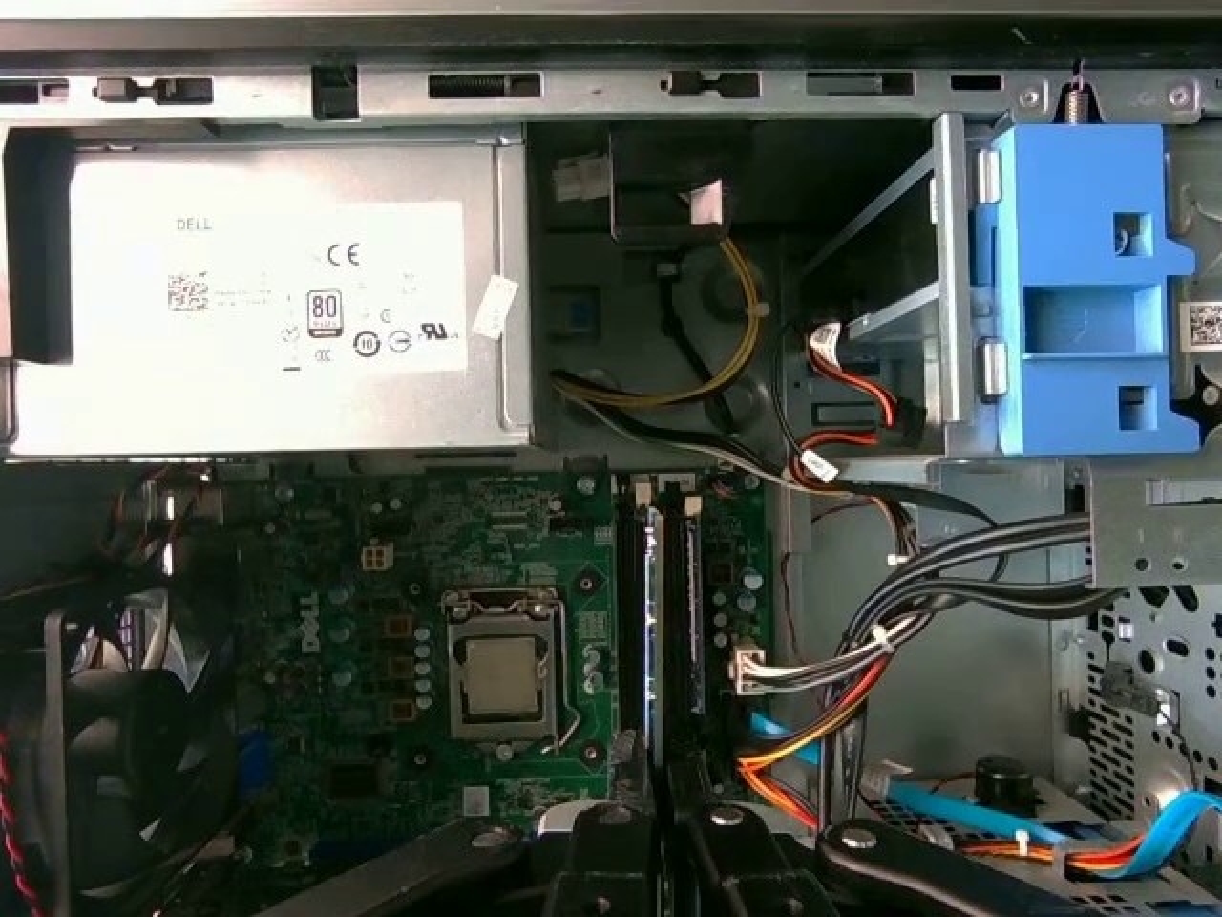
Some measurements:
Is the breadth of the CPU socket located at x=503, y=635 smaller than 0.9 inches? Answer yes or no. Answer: no
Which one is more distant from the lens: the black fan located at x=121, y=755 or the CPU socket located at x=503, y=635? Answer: the CPU socket
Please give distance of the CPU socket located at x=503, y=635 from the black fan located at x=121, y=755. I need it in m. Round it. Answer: Around 0.15 metres, point to point.
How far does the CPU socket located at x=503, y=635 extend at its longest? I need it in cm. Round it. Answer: 7 centimetres end to end.
